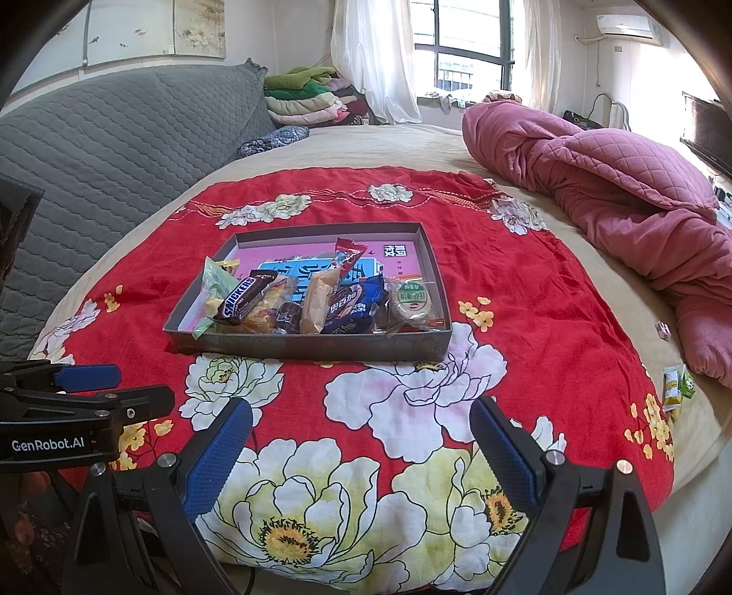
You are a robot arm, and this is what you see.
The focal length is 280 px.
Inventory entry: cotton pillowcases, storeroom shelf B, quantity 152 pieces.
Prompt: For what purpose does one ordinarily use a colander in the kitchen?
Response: A colander is ordinarily used to drain water from foods such as pasta or washed vegetables.

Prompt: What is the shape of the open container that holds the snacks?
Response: The open container is rectangular.

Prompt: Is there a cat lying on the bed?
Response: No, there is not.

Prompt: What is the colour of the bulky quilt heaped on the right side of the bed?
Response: Pink

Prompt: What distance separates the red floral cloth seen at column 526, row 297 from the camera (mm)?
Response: 312 mm

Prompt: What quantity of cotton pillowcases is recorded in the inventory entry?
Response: The recorded quantity is 152 pieces.

